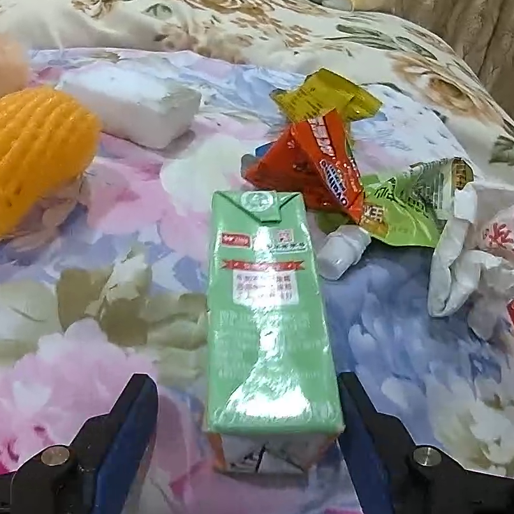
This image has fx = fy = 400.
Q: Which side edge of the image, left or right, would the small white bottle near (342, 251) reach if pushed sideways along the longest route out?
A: left
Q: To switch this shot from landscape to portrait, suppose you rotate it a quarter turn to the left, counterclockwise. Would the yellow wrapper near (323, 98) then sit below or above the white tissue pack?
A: above
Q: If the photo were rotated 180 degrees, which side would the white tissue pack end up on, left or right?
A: right
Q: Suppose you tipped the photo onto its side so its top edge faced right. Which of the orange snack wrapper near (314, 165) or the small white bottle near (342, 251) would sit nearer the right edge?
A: the orange snack wrapper
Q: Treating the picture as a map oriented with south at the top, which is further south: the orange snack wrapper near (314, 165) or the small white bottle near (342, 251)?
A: the orange snack wrapper
